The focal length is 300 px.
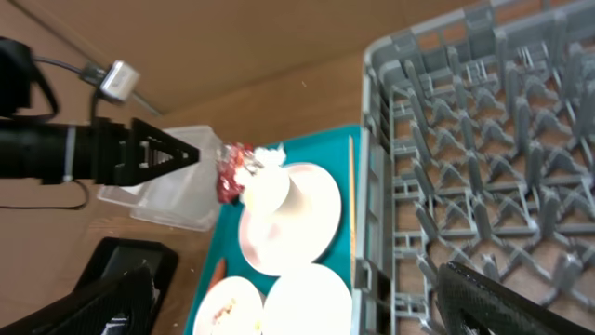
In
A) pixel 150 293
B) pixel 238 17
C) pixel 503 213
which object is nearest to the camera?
pixel 150 293

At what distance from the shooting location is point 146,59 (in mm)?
819

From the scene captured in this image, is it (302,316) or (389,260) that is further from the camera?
(302,316)

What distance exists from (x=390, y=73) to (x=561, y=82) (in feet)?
0.684

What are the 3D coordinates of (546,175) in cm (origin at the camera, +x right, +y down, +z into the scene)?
(27.2, 1.0, 32.3)

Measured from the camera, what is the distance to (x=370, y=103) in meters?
0.404

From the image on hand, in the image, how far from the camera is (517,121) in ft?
1.058

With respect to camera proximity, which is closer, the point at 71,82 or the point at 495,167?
the point at 495,167

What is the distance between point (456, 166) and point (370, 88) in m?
0.151

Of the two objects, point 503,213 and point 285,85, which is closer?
point 503,213

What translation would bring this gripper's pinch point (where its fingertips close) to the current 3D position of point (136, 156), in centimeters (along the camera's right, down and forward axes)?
(-15.1, -4.4, 19.2)

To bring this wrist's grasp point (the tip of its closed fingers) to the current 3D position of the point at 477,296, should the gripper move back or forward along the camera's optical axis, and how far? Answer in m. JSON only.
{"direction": "back", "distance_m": 0.020}

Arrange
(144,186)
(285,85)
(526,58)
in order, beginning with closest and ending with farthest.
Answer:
(526,58) < (285,85) < (144,186)

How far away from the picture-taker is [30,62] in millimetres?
273

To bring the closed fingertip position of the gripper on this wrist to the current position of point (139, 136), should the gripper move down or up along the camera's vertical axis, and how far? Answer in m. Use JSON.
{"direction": "up", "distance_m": 0.063}

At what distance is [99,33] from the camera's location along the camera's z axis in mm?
772

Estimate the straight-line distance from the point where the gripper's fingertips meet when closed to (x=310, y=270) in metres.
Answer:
0.295

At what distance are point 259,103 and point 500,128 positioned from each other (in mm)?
505

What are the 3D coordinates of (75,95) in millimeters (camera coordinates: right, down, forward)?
(-623, -201, 850)

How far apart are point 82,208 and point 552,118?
3.586ft

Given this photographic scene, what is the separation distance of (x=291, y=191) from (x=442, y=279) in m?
0.319

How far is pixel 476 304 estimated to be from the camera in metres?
0.076

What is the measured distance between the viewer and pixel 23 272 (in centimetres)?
75.1

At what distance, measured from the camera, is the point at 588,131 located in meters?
0.315

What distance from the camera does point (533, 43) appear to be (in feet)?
1.305

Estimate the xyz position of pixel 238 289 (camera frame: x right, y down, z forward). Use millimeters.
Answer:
(-82, 180, 438)

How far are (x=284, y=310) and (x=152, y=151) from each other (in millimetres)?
249
